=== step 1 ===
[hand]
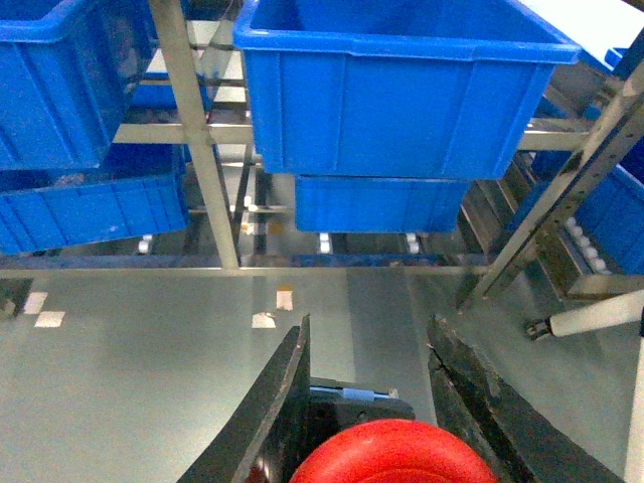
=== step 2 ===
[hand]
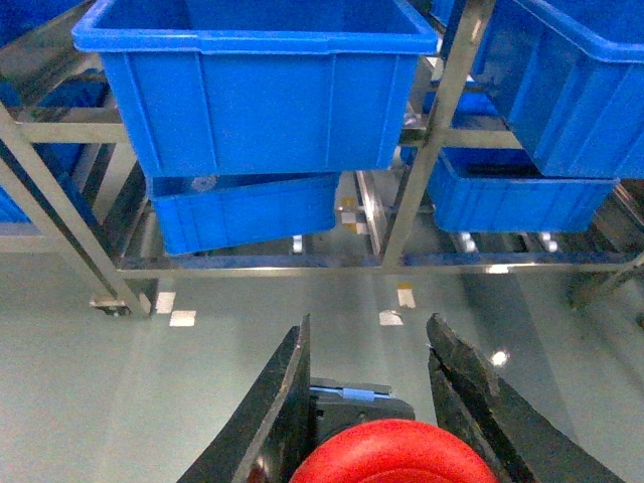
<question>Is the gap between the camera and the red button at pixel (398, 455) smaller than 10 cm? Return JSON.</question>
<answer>{"answer": true}</answer>
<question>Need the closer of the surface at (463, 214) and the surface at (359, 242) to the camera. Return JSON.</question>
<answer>{"answer": "surface at (463, 214)"}</answer>
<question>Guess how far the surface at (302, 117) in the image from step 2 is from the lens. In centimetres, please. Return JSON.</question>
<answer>{"answer_cm": 45.6}</answer>
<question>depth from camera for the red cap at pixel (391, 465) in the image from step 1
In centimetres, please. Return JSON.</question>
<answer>{"answer_cm": 6.6}</answer>
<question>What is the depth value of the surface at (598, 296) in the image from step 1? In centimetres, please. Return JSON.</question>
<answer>{"answer_cm": 97.4}</answer>
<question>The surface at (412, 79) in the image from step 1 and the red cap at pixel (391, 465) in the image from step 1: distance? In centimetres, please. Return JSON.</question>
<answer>{"answer_cm": 42.9}</answer>
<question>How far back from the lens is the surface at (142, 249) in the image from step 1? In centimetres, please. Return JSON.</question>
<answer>{"answer_cm": 97.8}</answer>
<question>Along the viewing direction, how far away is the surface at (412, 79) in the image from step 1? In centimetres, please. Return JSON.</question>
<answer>{"answer_cm": 42.9}</answer>
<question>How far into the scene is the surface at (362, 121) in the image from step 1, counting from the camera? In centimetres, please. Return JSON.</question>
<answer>{"answer_cm": 46.2}</answer>
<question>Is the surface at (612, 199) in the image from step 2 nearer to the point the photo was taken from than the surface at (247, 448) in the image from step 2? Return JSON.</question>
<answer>{"answer": false}</answer>
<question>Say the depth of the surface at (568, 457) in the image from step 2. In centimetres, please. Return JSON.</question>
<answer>{"answer_cm": 6.1}</answer>
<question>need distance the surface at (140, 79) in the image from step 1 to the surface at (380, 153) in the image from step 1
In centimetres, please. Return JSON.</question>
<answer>{"answer_cm": 44.3}</answer>
